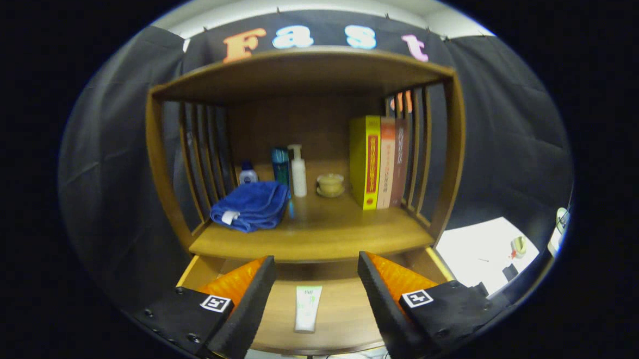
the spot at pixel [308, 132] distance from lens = 55 centimetres
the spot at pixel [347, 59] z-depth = 22 centimetres
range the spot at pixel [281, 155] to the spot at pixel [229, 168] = 20 centimetres
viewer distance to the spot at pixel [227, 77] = 24 centimetres
